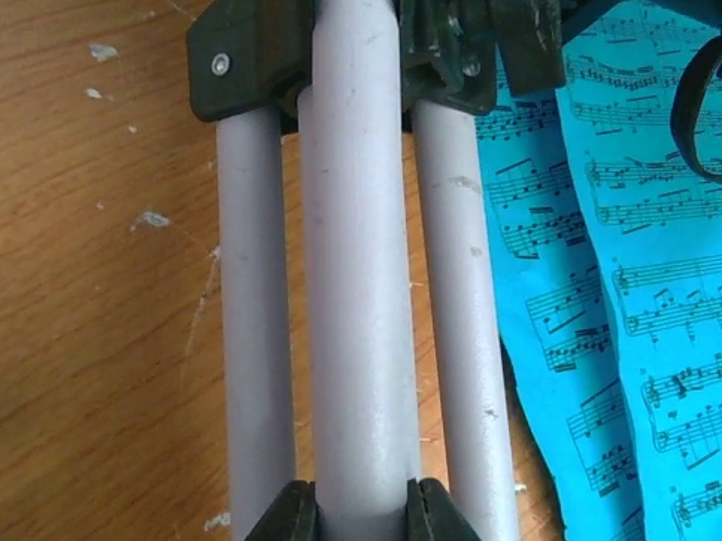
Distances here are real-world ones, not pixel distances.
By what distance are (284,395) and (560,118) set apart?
0.520ft

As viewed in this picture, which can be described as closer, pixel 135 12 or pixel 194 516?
pixel 194 516

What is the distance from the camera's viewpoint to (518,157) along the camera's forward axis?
201 millimetres

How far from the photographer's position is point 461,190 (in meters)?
0.11

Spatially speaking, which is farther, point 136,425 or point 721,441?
point 721,441

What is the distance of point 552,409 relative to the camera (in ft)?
0.58

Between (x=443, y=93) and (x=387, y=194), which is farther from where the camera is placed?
(x=443, y=93)

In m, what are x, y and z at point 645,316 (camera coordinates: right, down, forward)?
(0.099, 0.016, 0.203)

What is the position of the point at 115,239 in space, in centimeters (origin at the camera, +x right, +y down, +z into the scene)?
(-5.9, -0.7, 14.0)

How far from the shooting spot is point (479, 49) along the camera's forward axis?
10.4 centimetres

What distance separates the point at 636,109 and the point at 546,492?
153mm

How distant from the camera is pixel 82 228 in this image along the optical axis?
13.7cm

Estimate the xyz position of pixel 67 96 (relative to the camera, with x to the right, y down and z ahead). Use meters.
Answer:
(-0.072, -0.043, 0.144)

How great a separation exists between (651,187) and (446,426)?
162 millimetres

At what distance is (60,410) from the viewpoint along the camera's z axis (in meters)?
0.12

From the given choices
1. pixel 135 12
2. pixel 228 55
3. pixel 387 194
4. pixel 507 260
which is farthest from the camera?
pixel 507 260

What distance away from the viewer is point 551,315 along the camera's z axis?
7.42 inches

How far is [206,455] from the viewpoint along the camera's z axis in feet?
0.44

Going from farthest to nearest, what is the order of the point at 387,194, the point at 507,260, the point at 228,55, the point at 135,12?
the point at 507,260 → the point at 135,12 → the point at 228,55 → the point at 387,194

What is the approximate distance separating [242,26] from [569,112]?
14.6 centimetres

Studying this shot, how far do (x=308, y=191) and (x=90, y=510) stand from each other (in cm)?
9.2

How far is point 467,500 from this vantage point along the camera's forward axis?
0.334ft

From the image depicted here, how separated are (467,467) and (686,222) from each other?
0.565 feet
